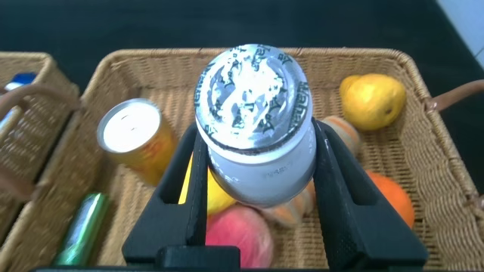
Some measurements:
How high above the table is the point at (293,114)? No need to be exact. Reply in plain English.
Its height is 3 centimetres.

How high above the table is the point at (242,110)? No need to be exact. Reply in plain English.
Its height is 3 centimetres.

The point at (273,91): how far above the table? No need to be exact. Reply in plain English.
Its height is 4 centimetres.

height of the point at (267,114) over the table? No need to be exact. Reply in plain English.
Its height is 3 centimetres.

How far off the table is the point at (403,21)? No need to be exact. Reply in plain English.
It's 0 centimetres up.

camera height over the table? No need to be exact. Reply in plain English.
The camera is at 7 centimetres.

